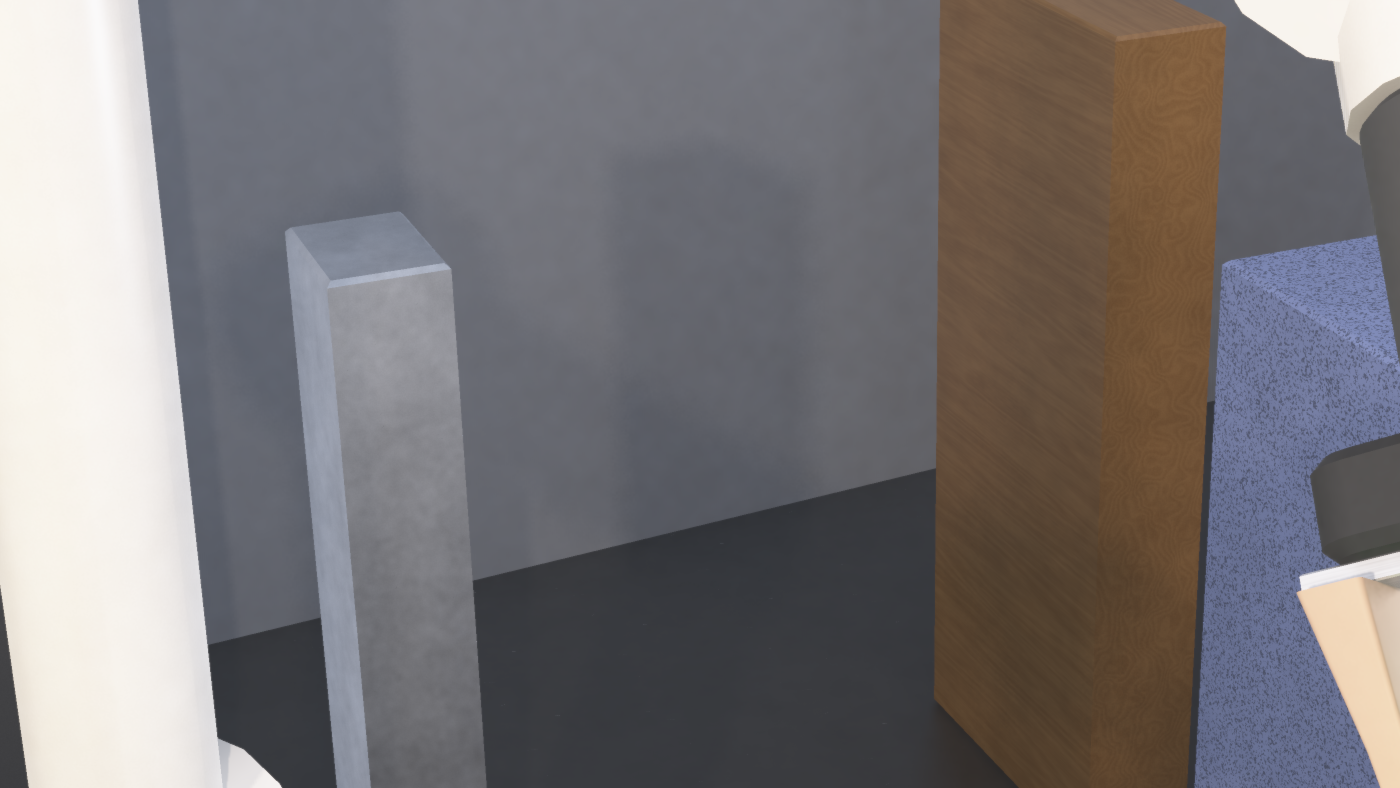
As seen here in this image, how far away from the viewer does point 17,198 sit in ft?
2.763

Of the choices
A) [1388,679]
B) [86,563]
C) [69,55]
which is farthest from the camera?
[86,563]

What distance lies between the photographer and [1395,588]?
2.130ft

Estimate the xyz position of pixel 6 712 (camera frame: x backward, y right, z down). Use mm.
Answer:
(-2254, -582, 267)

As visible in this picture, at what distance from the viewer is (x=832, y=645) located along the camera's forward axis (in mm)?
3437

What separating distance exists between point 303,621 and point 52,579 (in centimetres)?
266.9

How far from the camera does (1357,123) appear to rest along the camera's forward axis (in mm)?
660

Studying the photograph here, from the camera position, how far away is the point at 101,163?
84.6cm

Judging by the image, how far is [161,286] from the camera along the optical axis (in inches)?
34.85

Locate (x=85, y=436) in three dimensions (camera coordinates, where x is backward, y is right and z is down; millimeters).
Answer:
(-876, -200, 14)

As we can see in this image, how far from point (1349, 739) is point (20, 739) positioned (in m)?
1.102

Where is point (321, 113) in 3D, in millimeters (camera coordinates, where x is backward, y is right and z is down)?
(-3300, -465, -345)

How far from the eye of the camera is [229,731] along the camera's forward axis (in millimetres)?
3279

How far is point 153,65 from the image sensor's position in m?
3.184

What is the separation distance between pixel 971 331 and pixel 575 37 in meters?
0.724

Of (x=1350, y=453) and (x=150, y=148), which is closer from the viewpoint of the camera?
(x=1350, y=453)

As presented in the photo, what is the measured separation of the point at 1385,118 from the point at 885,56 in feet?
9.920

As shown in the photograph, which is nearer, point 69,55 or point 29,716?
point 69,55

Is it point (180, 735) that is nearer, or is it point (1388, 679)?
point (1388, 679)

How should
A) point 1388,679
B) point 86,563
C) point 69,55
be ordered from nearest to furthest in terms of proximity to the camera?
1. point 1388,679
2. point 69,55
3. point 86,563

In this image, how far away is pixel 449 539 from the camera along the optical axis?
203.1cm

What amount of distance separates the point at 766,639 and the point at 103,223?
2.644m

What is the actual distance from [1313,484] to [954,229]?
2378 mm
